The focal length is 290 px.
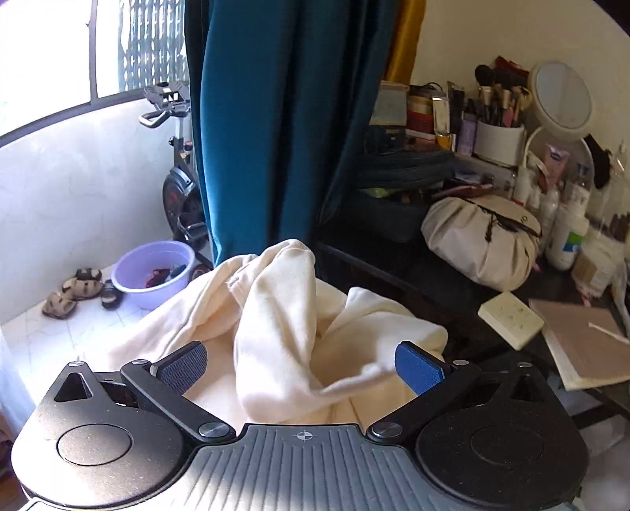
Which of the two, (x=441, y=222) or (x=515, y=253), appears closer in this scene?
(x=515, y=253)

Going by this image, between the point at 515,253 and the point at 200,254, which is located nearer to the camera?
the point at 515,253

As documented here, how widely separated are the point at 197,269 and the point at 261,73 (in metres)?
1.244

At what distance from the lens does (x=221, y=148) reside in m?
0.368

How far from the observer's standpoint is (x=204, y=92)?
30.8 cm

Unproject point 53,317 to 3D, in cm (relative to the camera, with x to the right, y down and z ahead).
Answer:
(-137.4, 24.1, 118.4)

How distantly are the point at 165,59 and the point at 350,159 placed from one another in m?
1.760

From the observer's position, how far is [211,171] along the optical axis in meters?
0.397

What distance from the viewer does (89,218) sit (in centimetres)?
137.4

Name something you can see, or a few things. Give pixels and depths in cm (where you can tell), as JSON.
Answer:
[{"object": "cream bag", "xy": [480, 240], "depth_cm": 37.7}, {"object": "cluttered dark desk", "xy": [445, 275], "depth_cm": 42.7}, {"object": "teal curtain", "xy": [268, 118], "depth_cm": 33.3}, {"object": "cream garment", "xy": [284, 315]}]

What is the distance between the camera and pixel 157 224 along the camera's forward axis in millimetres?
1717

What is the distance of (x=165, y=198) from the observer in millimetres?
1509

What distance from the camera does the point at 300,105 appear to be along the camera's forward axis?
328mm

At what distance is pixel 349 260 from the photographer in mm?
472

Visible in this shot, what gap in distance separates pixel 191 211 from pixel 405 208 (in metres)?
1.108

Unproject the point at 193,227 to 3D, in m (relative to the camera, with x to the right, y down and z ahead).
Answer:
(-0.425, -0.187, 1.100)

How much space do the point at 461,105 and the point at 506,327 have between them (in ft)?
1.689

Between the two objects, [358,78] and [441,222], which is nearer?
[358,78]
